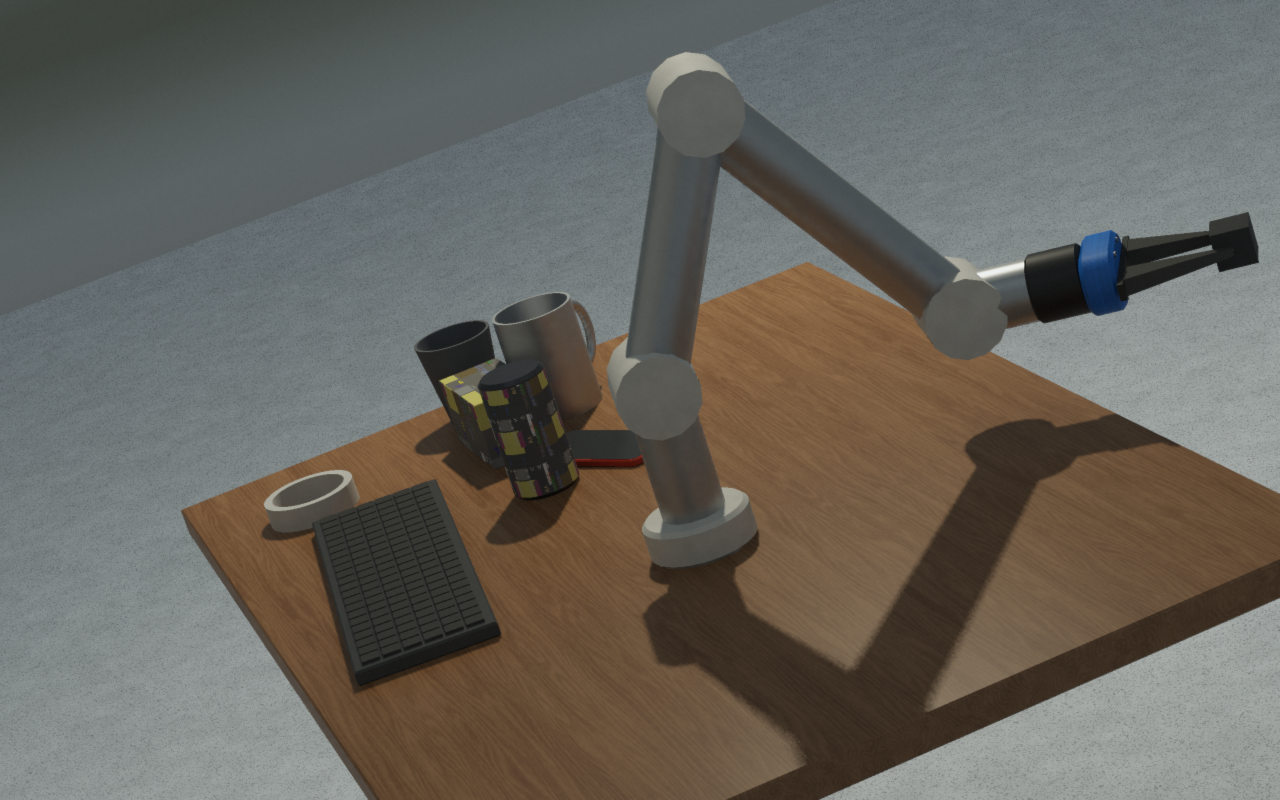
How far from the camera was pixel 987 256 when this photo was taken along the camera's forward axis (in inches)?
220.59

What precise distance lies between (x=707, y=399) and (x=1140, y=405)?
5.637 ft

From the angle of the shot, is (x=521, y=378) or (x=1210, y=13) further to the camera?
(x=1210, y=13)

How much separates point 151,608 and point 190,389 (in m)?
1.249

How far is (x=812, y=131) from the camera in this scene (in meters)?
6.809

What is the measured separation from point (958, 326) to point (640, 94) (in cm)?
494.7

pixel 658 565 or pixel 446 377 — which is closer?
pixel 658 565

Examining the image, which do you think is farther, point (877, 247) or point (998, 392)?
point (998, 392)

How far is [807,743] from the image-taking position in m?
2.310

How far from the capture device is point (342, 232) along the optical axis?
724.3 centimetres

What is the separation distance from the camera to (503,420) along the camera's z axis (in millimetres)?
2964

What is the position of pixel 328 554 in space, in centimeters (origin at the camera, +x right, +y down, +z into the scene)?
(-29.7, 14.7, 298.2)

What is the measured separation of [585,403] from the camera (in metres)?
3.195

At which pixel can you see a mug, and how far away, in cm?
(554, 346), 316.8 cm

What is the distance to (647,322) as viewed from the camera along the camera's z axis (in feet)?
8.722

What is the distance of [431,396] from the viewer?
5826 mm

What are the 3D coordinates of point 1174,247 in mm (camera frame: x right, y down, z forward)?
(470, -134, 2751)

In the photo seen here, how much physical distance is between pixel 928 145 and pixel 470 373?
334.7 cm
